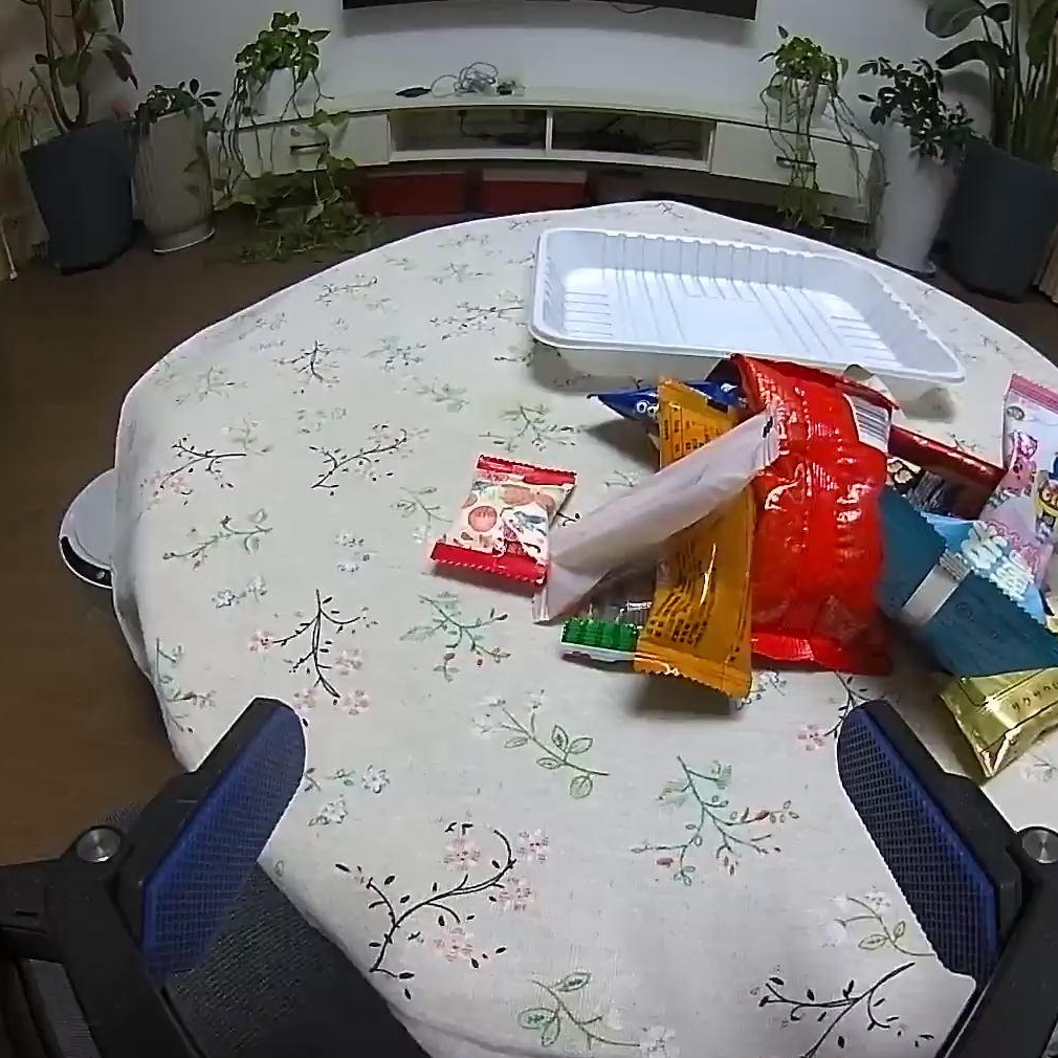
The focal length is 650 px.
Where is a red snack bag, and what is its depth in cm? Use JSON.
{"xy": [814, 500], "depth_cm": 22.1}
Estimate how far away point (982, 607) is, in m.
0.167
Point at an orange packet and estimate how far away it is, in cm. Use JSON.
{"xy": [698, 627], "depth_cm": 19.9}
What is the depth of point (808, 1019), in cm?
12.9
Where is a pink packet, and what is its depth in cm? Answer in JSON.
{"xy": [1048, 428], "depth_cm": 23.3}
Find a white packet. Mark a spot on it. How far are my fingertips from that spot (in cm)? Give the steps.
Where the fingertips would meet: pixel (568, 693), depth: about 13.1 cm
White packet: pixel (629, 533), depth: about 21.2 cm
Forward = object depth - fingertip depth = 21.2 - 13.1 = 8.1 cm
Right of the fingertips: about 2.0 cm
Down from the fingertips: about -3.2 cm
Distance = sqrt(forward^2 + right^2 + down^2) = sqrt(8.1^2 + 2.0^2 + (-3.2)^2) = 8.9 cm
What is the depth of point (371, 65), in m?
1.664
